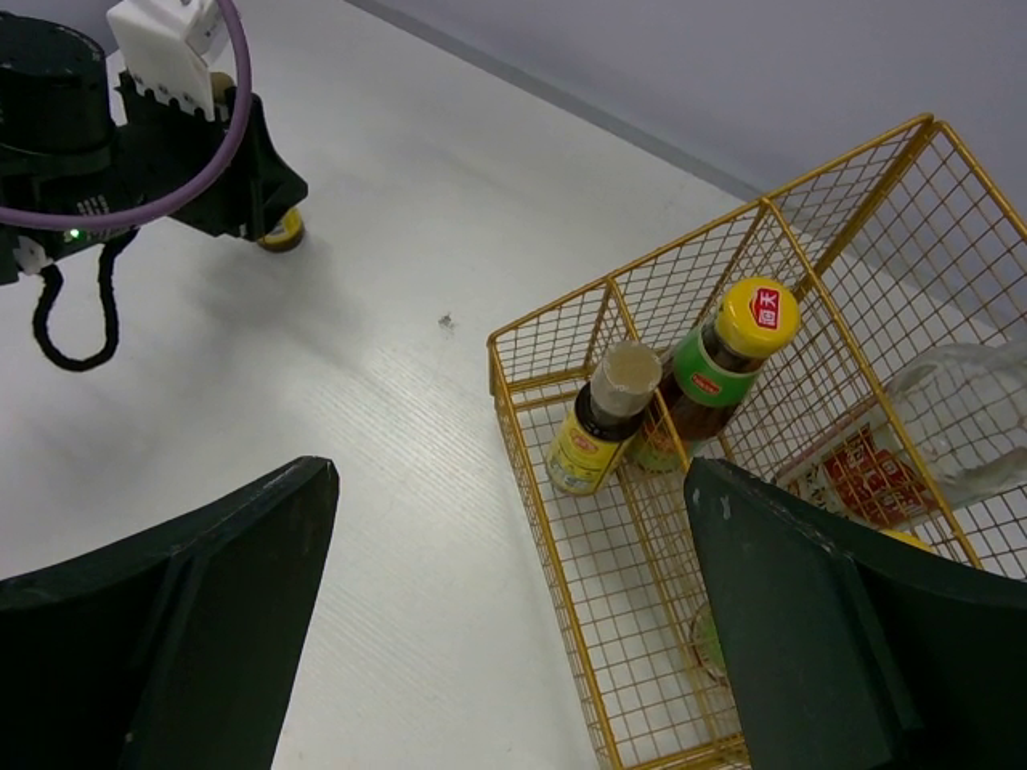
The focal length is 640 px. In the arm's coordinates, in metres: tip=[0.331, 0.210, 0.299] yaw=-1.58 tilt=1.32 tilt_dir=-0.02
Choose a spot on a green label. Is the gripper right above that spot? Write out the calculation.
Green label: pixel (711, 385)
Going straight down, the gripper lands at: (506, 615)
Offset right in the picture ≈ 0.096 m
Offset up in the picture ≈ 0.084 m
Picture right, in the arm's axes = (cos(yaw), sin(yaw)) = (cos(-1.58), sin(-1.58)) = (-0.009, -1.000)
Picture up, in the arm's axes = (-sin(yaw), cos(yaw)) = (1.000, -0.009)
Move = offset right × picture right + offset up × picture up = 0.096 × (-0.009, -1.000) + 0.084 × (1.000, -0.009) = (0.083, -0.097) m
Target = tip + move = (0.331, 0.210) + (0.083, -0.097) = (0.414, 0.113) m
Distance to move = √(0.083² + (-0.097)²) = 0.128 m
Lined up (within 0.02 m)? 0.128 ≥ 0.02, so no
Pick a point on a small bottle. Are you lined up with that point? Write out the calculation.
Small bottle: pixel (604, 421)
Going straight down, the gripper lands at: (506, 615)
Offset right in the picture ≈ 0.048 m
Offset up in the picture ≈ 0.076 m
Picture right, in the arm's axes = (cos(yaw), sin(yaw)) = (cos(-1.58), sin(-1.58)) = (-0.009, -1.000)
Picture up, in the arm's axes = (-sin(yaw), cos(yaw)) = (1.000, -0.009)
Move = offset right × picture right + offset up × picture up = 0.048 × (-0.009, -1.000) + 0.076 × (1.000, -0.009) = (0.076, -0.049) m
Target = tip + move = (0.331, 0.210) + (0.076, -0.049) = (0.407, 0.161) m
Distance to move = √(0.076² + (-0.049)²) = 0.090 m
Lined up (within 0.02 m)? 0.090 ≥ 0.02, so no
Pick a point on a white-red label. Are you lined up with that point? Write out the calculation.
White-red label: pixel (764, 305)
Going straight down, the gripper lands at: (506, 615)
Offset right in the picture ≈ 0.106 m
Offset up in the picture ≈ 0.097 m
Picture right, in the arm's axes = (cos(yaw), sin(yaw)) = (cos(-1.58), sin(-1.58)) = (-0.009, -1.000)
Picture up, in the arm's axes = (-sin(yaw), cos(yaw)) = (1.000, -0.009)
Move = offset right × picture right + offset up × picture up = 0.106 × (-0.009, -1.000) + 0.097 × (1.000, -0.009) = (0.096, -0.107) m
Target = tip + move = (0.331, 0.210) + (0.096, -0.107) = (0.427, 0.103) m
Distance to move = √(0.096² + (-0.107)²) = 0.144 m
Lined up (within 0.02 m)? 0.144 ≥ 0.02, so no
